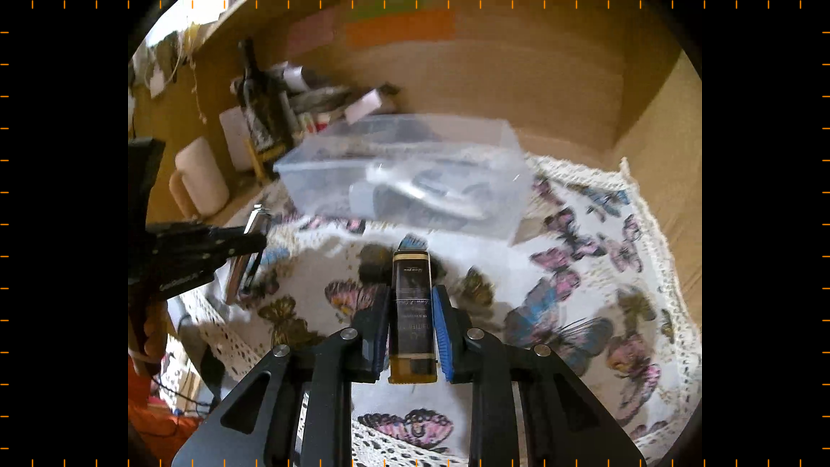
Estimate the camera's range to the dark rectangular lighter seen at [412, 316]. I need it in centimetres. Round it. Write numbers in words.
ten centimetres
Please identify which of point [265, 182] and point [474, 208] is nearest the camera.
point [474, 208]
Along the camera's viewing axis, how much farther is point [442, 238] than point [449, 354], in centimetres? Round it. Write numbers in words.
fourteen centimetres
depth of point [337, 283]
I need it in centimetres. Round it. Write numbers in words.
eighteen centimetres
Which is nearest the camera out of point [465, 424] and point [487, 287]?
point [465, 424]
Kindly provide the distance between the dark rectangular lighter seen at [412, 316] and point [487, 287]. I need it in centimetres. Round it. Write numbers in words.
nine centimetres
